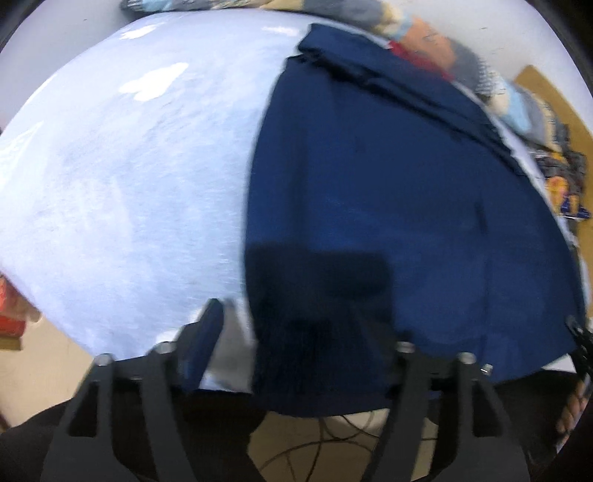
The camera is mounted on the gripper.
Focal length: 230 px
(1) From this vantage point, how far off is the surface at (361, 326)? Roughly is fine. Use a full sentence.
Solution: In camera coordinates, the surface at (361, 326) has a depth of 4 inches.
(2) I need to know if the surface at (230, 366) is closer than 9 inches to the camera.
Solution: Yep
(3) From the camera's point of view, is the surface at (268, 73) or the surface at (403, 347) farther away? Use a full sentence.
Solution: Between the surface at (403, 347) and the surface at (268, 73), the greater distance from the camera belongs to the surface at (268, 73).
(4) How far is it from the surface at (338, 274) over to the surface at (361, 326)? Roughly is fine. Use a full sentence.
Solution: The direct distance between the surface at (338, 274) and the surface at (361, 326) works out to 2 inches.
